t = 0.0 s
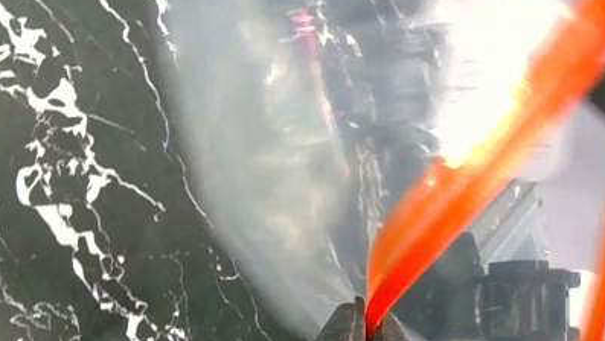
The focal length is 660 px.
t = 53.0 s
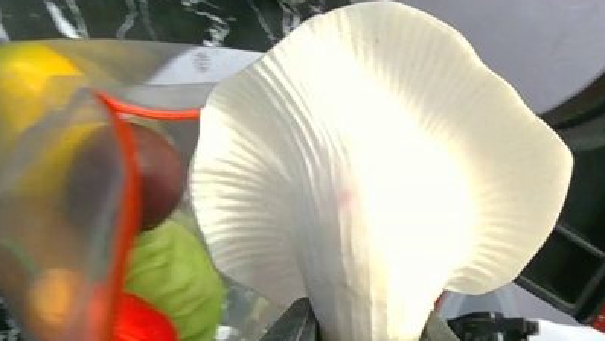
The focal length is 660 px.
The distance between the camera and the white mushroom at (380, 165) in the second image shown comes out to 12.9 centimeters.
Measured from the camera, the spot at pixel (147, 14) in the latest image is 50.8 centimeters away.
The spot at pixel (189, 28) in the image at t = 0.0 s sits 45.9 centimeters from the camera.
